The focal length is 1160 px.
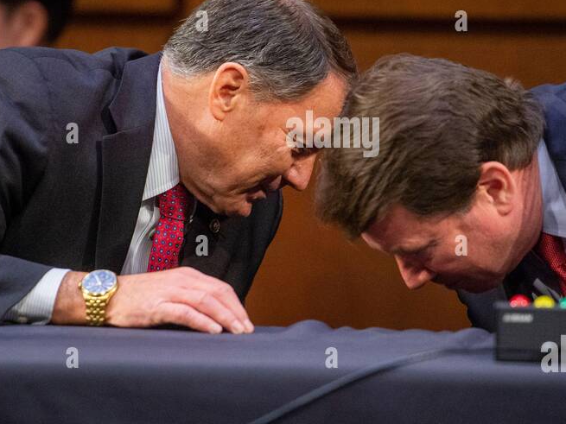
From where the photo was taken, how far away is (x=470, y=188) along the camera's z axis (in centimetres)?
187

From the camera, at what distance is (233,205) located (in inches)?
83.3

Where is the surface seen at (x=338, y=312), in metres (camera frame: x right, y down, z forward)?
(0.17, 0.30, 3.47)

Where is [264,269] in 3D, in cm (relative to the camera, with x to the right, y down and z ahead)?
(-5, 17, 349)

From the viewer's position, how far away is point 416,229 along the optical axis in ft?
6.16

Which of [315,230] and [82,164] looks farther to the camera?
[315,230]

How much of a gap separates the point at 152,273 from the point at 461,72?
638 millimetres

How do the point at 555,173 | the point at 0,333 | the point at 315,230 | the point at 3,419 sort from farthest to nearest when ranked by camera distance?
1. the point at 315,230
2. the point at 555,173
3. the point at 0,333
4. the point at 3,419

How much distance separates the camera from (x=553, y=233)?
6.49 ft

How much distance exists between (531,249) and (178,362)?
94 cm

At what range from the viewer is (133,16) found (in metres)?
3.47

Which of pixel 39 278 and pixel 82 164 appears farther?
pixel 82 164

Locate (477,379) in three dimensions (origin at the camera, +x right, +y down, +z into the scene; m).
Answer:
(0.21, 0.18, 1.23)

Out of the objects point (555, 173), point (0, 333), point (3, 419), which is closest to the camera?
point (3, 419)

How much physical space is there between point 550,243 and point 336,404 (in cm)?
88

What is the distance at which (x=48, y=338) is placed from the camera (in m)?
1.46

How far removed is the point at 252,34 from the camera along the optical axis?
205cm

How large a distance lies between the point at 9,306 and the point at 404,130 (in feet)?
2.19

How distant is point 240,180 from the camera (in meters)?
2.07

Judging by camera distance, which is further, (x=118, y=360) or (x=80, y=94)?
(x=80, y=94)

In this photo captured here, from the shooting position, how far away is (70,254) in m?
2.04

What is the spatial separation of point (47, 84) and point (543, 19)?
5.81 feet

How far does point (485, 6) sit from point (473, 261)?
5.26 ft
